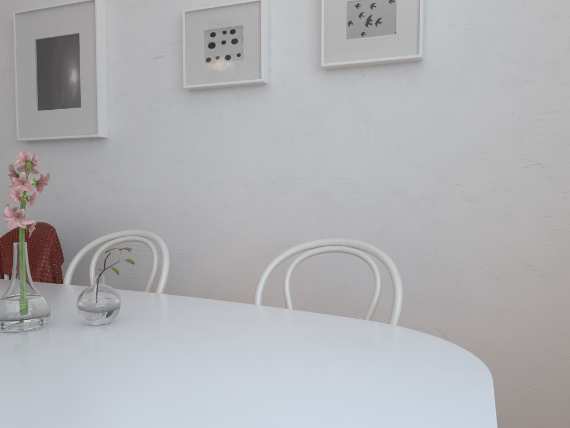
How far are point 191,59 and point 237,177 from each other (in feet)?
1.46

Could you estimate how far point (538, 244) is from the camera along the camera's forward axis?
1418 millimetres

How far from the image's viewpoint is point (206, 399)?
0.63 m

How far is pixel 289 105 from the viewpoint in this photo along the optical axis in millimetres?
1665

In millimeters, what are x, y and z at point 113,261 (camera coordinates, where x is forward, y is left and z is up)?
(1966, 682, -153)

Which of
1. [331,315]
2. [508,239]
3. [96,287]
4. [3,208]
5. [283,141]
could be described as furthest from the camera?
[3,208]

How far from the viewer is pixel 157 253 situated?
1.48m

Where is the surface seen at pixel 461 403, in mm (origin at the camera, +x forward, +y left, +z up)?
(621, -222, -228)

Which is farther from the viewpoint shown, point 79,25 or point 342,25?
point 79,25

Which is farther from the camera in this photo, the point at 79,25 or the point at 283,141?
the point at 79,25

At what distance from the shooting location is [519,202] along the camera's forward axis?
143 centimetres

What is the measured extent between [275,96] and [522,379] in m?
1.18

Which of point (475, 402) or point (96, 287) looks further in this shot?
point (96, 287)

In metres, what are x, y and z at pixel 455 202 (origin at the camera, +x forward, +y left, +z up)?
(1.49, -0.51, 0.06)

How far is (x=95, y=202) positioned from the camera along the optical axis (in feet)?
6.50

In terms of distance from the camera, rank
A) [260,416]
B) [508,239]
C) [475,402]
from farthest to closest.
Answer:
[508,239], [475,402], [260,416]

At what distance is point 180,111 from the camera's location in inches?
71.7

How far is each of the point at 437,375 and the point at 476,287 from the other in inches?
33.2

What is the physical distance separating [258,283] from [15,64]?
1.51 meters

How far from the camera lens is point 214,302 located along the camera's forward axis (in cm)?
120

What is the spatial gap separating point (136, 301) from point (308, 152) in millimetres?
759

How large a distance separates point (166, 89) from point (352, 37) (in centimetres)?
72

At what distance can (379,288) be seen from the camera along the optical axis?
117cm
